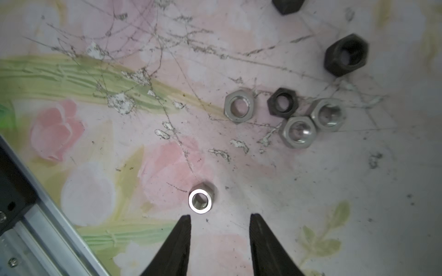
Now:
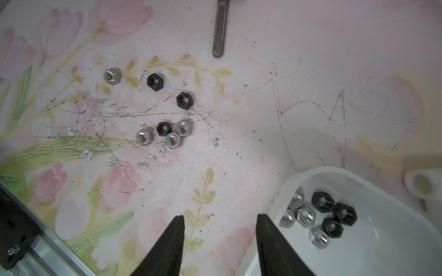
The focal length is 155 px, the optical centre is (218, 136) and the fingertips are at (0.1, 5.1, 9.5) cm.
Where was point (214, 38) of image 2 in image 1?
out of view
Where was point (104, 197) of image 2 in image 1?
[144, 185]
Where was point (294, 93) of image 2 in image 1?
out of view
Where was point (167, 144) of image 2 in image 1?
[283, 135]
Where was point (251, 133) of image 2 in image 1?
out of view
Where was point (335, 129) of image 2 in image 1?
out of view
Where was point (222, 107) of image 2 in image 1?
[415, 94]
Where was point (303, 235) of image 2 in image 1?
out of view
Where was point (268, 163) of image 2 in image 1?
out of view
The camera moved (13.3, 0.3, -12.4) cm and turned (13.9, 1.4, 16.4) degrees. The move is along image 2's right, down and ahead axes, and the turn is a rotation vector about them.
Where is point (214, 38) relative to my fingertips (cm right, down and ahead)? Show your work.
In image 1: out of view, so can't triangulate
Depth by eye ≈ 26.4 cm
Right of the camera ≈ -0.7 cm
Down from the camera ≈ -15.5 cm
From the fingertips = (right, down, depth) − fingertips = (-0.7, -15.5, 26.4) − (0.1, 5.1, 9.5) = (-0.8, -20.6, 16.9) cm
Between the fingers? no
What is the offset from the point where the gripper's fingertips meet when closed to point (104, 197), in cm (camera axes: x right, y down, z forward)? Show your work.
In image 1: (144, 185)
Lens distortion: small
Without the rotation = (144, 185) rotated by (-13.9, -1.4, -16.4) degrees = (154, 255)
Shift in y = 255 − 197 = 58 px
Pixels from centre = 255 − 136 = 119 px
Depth = (focal length × move down − pixels from centre × move ahead) / shift = (155 × 0.3 − 119 × (-12.4)) / 58 = (46.5 − (-1475.6)) / 58 = 1522.1 / 58 = 26.2 cm
Right of the camera ≈ -19.4 cm
Down from the camera ≈ 9.7 cm
From the fingertips = (right, down, depth) − fingertips = (-19.4, 9.7, 26.2) − (0.1, 5.1, 9.5) = (-19.5, 4.6, 16.7) cm
Between the fingers? no
